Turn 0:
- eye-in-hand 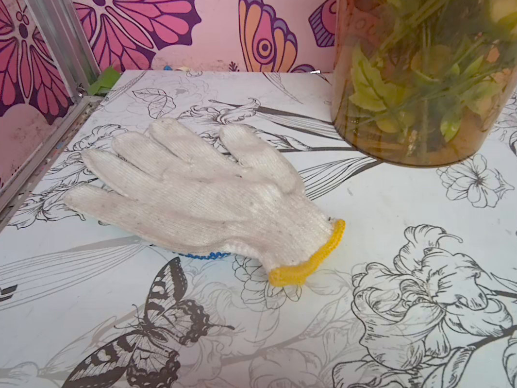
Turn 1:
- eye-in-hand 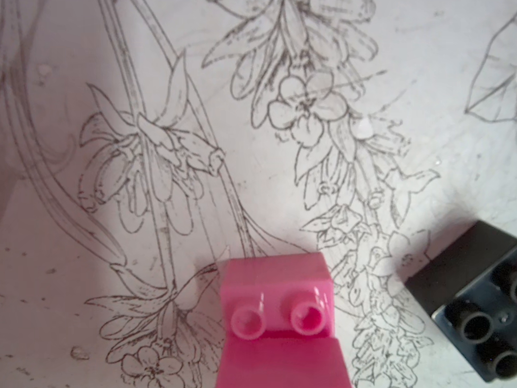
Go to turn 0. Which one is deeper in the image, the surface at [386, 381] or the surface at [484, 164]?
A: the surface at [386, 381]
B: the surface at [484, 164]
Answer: B
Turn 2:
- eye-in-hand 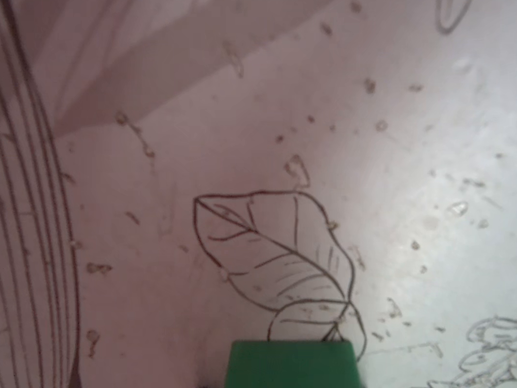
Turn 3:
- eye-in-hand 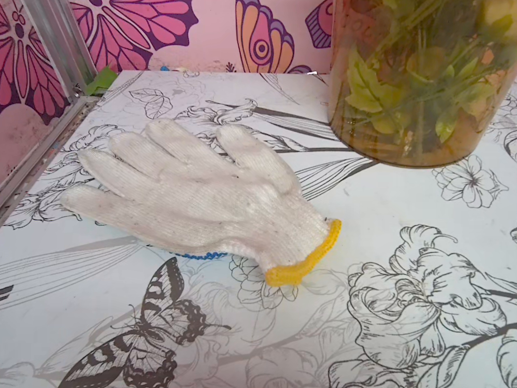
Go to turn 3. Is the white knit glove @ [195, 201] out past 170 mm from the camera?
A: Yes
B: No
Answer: A
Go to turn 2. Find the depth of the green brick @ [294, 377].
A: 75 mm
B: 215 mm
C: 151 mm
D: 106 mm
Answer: A
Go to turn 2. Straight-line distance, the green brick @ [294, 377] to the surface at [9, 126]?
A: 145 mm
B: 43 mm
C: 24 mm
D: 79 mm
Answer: D
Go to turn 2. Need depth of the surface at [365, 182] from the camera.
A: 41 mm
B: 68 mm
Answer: B
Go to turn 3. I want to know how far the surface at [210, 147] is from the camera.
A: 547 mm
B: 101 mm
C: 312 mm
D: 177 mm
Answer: C
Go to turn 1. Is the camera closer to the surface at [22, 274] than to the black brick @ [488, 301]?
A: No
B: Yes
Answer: A
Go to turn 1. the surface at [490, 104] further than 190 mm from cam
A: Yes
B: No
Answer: B
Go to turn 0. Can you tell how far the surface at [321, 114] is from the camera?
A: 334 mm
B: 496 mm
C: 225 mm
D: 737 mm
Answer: A
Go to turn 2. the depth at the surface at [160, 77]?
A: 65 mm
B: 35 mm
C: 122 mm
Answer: A
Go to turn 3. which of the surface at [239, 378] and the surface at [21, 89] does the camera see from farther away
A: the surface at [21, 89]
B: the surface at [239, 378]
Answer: A
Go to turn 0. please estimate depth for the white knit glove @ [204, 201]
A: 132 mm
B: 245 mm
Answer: B
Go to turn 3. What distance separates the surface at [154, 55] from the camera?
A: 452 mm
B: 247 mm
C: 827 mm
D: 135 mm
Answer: A
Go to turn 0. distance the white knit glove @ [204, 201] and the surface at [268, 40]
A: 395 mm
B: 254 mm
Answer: B
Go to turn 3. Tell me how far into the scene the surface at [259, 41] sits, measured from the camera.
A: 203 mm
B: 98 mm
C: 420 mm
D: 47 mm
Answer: C
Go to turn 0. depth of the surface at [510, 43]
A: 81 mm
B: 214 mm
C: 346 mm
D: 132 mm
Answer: B
